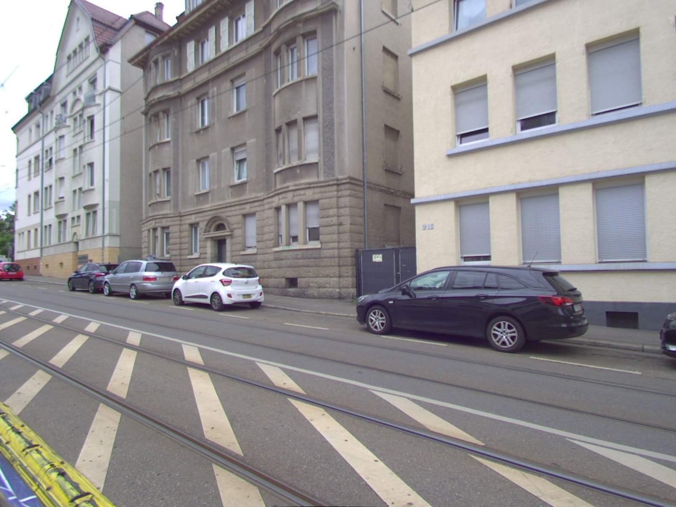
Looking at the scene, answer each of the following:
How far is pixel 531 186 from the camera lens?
11037 millimetres

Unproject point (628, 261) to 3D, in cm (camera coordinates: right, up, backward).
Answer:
(638, -18, -942)

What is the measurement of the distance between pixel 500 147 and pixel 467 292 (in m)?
5.44

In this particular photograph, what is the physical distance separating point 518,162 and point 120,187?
26.3 metres

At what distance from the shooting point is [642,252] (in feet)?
31.3

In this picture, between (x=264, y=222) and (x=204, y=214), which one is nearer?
(x=264, y=222)

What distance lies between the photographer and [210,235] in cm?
2064

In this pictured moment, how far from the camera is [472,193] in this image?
11.9 m

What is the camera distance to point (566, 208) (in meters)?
10.3

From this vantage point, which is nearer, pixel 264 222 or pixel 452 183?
pixel 452 183

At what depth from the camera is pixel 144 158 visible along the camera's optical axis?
2487 centimetres

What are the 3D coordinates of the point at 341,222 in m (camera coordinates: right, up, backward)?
(0.11, 1.09, -15.40)

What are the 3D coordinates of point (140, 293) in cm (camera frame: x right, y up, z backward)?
(-790, -155, -1665)

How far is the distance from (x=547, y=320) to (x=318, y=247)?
32.1ft

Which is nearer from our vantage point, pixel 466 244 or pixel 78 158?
pixel 466 244

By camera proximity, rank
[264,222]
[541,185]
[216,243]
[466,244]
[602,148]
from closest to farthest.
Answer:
[602,148] → [541,185] → [466,244] → [264,222] → [216,243]

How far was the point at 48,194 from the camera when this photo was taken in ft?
118

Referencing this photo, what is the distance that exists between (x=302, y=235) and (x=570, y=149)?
30.2 ft

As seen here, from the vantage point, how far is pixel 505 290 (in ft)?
24.2

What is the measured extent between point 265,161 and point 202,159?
6.15 meters

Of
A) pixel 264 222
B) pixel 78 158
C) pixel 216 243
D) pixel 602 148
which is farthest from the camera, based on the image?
pixel 78 158

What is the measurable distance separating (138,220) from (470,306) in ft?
89.9

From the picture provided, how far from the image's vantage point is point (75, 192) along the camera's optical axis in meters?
31.5
